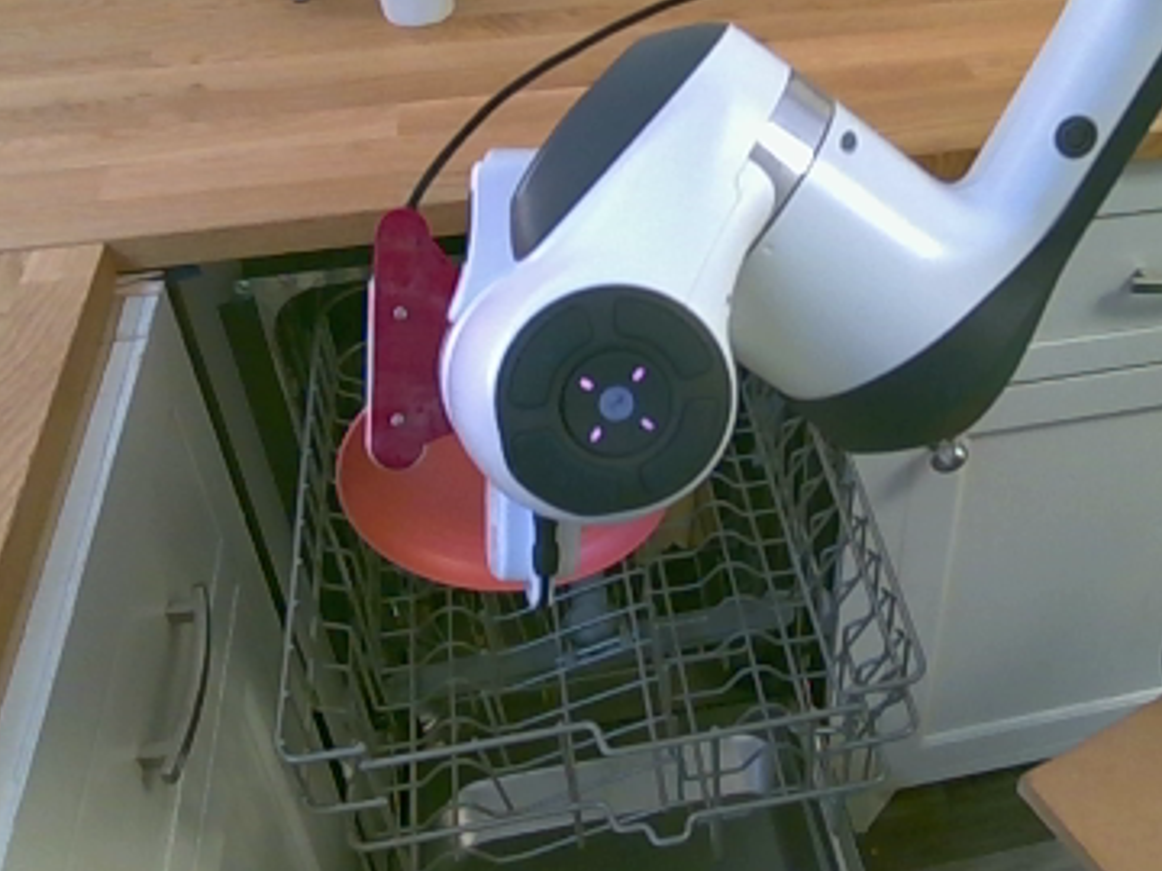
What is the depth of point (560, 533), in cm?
54.4
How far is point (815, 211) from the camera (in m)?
0.421
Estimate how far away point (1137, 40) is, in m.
0.414
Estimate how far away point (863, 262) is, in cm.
42.6
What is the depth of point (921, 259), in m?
0.433
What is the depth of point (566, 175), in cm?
41.5
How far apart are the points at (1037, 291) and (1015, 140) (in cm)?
5.4
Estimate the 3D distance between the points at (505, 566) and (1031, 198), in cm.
26.7
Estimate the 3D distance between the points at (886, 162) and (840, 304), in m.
0.054
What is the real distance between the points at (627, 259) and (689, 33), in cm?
9.7
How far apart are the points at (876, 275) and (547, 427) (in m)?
0.126
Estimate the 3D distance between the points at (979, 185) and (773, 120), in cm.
8.7
